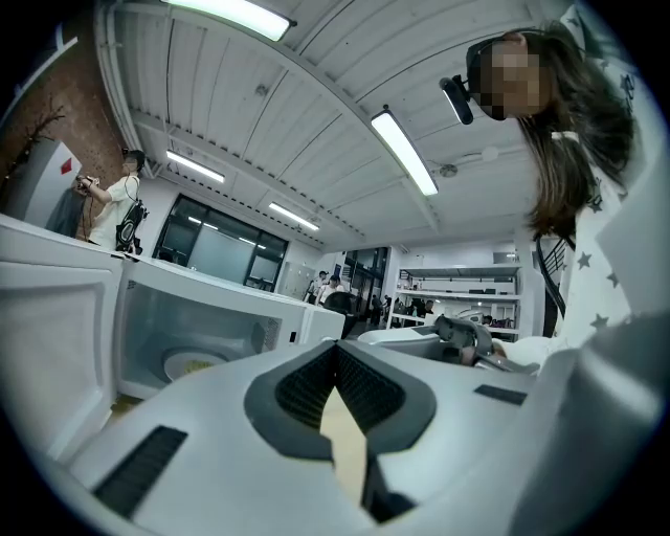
**Question:** Find the difference in distance from the camera, point x=233, y=255 versus point x=221, y=141. Reply in plain English.
**Answer:** 1.65 m more distance.

**Question:** What's the camera's distance to point x=332, y=228? Reply in plain English.
**Answer:** Maybe 3.60 m.

**Question:** how far away is point x=341, y=203 from the camera in this shot
Reply in plain English.
**Answer:** Its depth is about 2.79 m.

**Question:** Depth-wise, point x=456, y=137 or point x=187, y=249: which comes first? Reply in plain English.
**Answer:** Going with point x=456, y=137.

**Question:** How much is the distance from point x=221, y=141 to point x=332, y=228? Reply in plain English.
**Answer:** Around 2.69 m, point to point.

